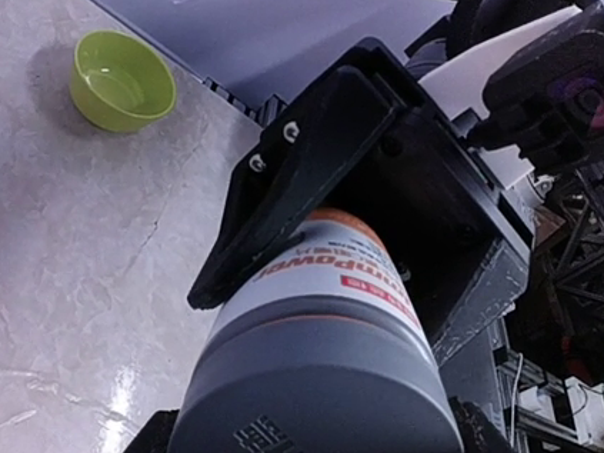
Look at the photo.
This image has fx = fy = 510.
Along the viewing direction, how far away is point [116, 263] in centimeters? Answer: Point [116, 263] sits about 40.0 cm away.
Estimate depth: point [570, 86]. Use centimeters. Answer: Close to 10.9 cm.
Estimate the real-world distance between point [117, 216] and point [544, 299]. Use centimeters. Answer: ~319.9 cm
What's the camera depth reading for point [170, 200] in centimeters? Answer: Estimated at 47.9 cm.
Can you tell how far point [544, 299] is from the camera in centimeters? Answer: About 305.1 cm.
Which is the more faraway one, point [117, 216] or point [190, 2]? Answer: Point [190, 2] is further away.
Please report the distance between the lens and point [537, 452]. Use centimeters. Answer: Around 78.7 cm.
